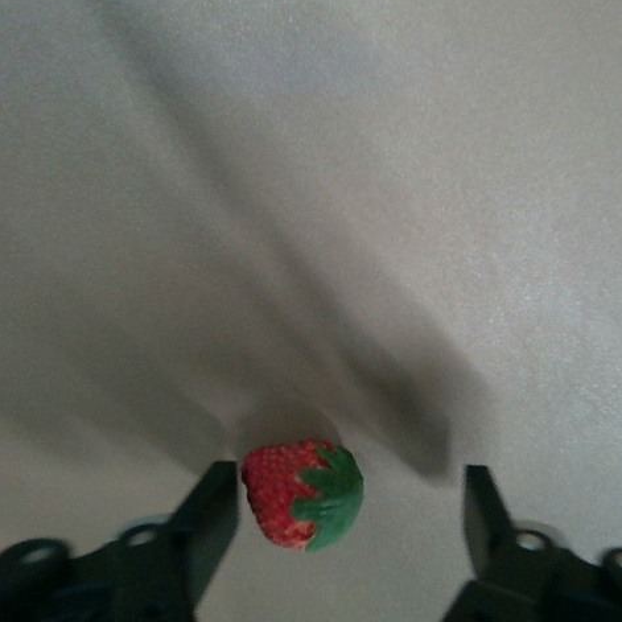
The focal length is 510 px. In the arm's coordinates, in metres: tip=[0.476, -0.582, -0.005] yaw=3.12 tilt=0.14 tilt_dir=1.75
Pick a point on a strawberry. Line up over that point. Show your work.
Strawberry: pixel (303, 495)
Where the gripper would land: (351, 504)
Offset right in the picture: about -0.011 m
Offset up in the picture: about 0.018 m
Picture right, in the arm's axes = (cos(yaw), sin(yaw)) = (cos(3.12), sin(3.12)) = (-1.000, 0.022)
Picture up, in the arm's axes = (-sin(yaw), cos(yaw)) = (-0.022, -1.000)
Move = offset right * picture right + offset up * picture up = -0.011 * (-1.000, 0.022) + 0.018 * (-0.022, -1.000) = (0.011, -0.018) m
New position = tip + move = (0.476, -0.582) + (0.011, -0.018) = (0.487, -0.600) m
Distance to move = sqrt(0.011^2 + (-0.018)^2) = 0.021 m
Lined up before moving (within 0.02 m)? 0.021 >= 0.02, so no
